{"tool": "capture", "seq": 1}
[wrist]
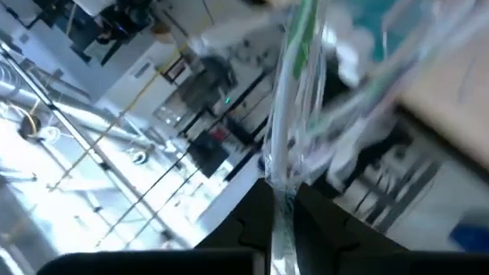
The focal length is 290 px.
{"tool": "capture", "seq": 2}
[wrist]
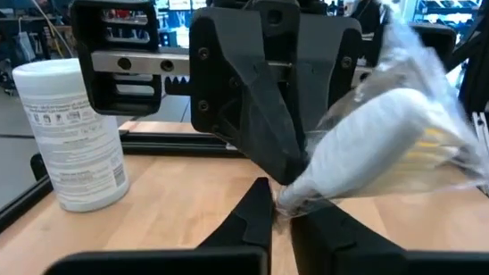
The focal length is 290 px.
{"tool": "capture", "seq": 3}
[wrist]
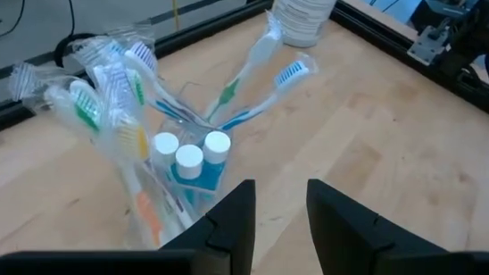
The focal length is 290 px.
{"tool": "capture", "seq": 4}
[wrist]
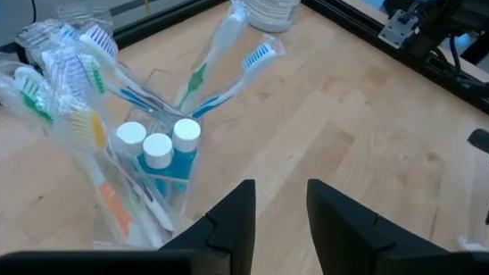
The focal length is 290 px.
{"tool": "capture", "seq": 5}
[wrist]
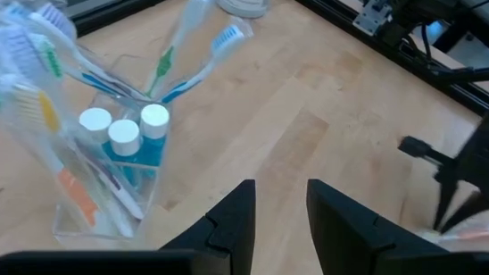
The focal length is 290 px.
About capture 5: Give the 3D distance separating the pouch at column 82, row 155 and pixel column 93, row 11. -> Approximately 31 centimetres.
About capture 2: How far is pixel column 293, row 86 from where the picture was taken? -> Somewhere near 11 centimetres.
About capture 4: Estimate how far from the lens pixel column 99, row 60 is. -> About 19 centimetres.
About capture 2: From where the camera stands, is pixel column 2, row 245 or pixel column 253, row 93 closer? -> That's pixel column 253, row 93.
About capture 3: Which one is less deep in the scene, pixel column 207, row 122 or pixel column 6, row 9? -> Looks like pixel column 207, row 122.
